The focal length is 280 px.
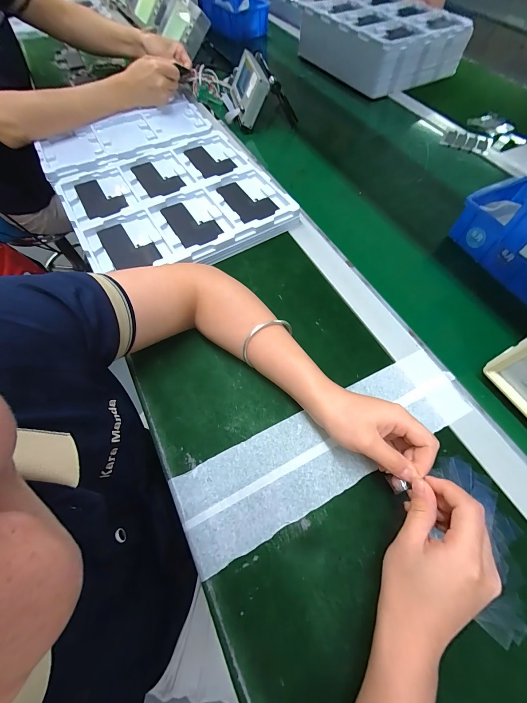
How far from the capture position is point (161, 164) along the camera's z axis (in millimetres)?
508

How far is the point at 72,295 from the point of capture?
22.4 cm

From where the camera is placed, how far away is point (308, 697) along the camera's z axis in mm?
215

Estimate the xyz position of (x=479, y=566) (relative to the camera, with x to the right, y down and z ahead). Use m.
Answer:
(0.141, 0.140, 0.179)

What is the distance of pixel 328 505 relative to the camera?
0.276m

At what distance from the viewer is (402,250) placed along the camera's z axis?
508mm

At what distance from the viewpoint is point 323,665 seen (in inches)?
8.75

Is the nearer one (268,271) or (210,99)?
(268,271)

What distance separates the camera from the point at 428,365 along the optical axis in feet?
1.131

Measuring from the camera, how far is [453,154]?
55.8 centimetres

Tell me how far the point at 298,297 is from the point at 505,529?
336 mm

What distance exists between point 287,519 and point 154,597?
149 millimetres

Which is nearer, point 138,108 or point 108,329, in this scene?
point 108,329

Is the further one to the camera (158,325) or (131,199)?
(131,199)

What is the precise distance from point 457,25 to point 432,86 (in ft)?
0.335

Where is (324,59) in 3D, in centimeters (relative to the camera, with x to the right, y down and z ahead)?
(16.6, -78.7, 74.2)

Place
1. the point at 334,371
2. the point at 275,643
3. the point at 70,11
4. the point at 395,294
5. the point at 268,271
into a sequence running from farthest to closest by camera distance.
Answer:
the point at 70,11, the point at 395,294, the point at 268,271, the point at 334,371, the point at 275,643

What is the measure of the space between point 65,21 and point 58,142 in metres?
0.407

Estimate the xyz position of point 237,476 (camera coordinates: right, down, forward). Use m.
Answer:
(-0.027, 0.131, 0.287)

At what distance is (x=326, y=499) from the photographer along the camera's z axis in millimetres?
279

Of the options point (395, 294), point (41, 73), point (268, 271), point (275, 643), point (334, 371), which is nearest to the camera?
point (275, 643)

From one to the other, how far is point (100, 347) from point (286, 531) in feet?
0.798

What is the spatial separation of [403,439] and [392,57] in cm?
83.6
